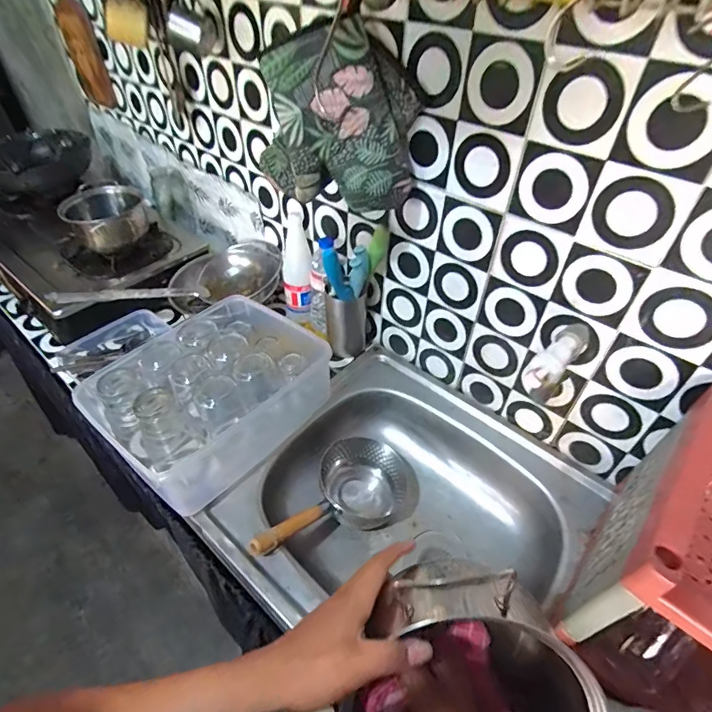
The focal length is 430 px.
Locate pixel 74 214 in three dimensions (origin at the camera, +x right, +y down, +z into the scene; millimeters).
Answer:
(-674, -340, 1035)

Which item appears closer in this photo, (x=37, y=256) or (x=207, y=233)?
(x=37, y=256)

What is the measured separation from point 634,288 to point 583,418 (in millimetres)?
247

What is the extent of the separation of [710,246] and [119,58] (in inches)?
50.04

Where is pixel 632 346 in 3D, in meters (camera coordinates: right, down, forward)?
(0.384, -0.013, 0.601)

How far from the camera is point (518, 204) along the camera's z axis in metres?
0.60

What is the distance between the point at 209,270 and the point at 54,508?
112.2 cm

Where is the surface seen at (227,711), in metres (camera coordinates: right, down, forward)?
(-0.091, 0.253, 0.307)

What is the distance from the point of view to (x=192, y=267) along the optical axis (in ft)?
3.51

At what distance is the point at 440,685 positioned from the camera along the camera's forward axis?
35.5 centimetres

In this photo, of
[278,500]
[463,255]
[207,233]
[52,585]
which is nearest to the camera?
[463,255]

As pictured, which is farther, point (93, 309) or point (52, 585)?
point (52, 585)

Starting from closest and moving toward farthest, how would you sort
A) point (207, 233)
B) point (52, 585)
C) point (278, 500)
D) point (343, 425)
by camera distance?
point (278, 500) → point (343, 425) → point (207, 233) → point (52, 585)

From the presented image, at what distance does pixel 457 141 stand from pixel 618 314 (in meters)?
0.33

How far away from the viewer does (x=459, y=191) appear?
2.117ft

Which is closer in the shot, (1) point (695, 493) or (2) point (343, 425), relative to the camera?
(1) point (695, 493)

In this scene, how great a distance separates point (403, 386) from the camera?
94.2 cm

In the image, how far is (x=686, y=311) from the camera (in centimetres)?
53.0

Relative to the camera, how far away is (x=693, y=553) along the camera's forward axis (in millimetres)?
451

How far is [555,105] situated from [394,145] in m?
0.21

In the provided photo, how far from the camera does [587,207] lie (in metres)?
0.54

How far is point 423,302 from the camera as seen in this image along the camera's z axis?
2.703 feet

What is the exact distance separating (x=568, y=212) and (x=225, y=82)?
776 mm
